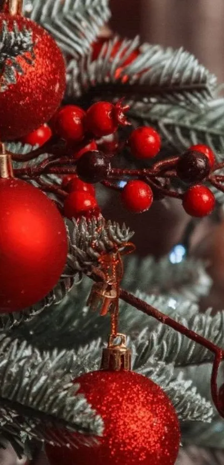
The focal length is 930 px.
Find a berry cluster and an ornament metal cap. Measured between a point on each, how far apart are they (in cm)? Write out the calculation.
Berry cluster: pixel (99, 154), depth ≈ 38.2 cm
Ornament metal cap: pixel (116, 354), depth ≈ 39.6 cm
Difference across the image ≈ 8.4 cm
Depth difference = 39.6 - 38.2 = 1.4 cm
Distance = sqrt(difference across the image^2 + depth difference^2) = sqrt(8.4^2 + 1.4^2) = 8.5 cm
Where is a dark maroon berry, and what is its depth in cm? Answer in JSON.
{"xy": [193, 167], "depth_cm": 39.4}
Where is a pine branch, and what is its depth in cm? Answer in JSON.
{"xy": [140, 75], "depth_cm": 50.5}
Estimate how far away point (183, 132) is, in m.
0.514
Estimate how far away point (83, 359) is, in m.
0.434
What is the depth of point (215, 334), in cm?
50.2
